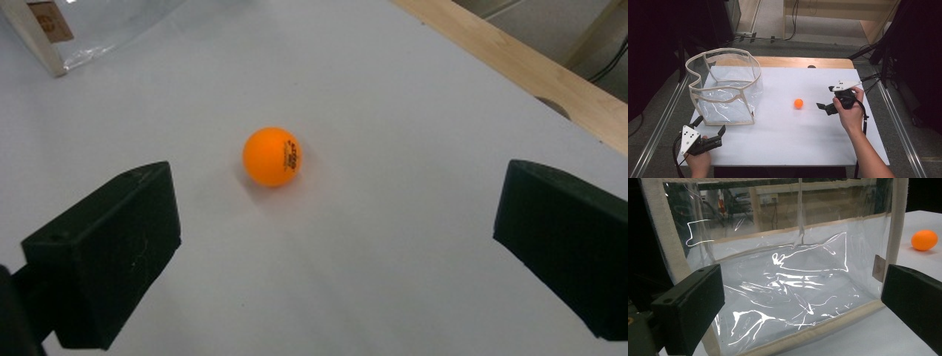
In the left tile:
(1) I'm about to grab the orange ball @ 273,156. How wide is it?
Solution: About 3.8 centimeters.
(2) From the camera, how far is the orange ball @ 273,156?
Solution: About 20.5 centimeters.
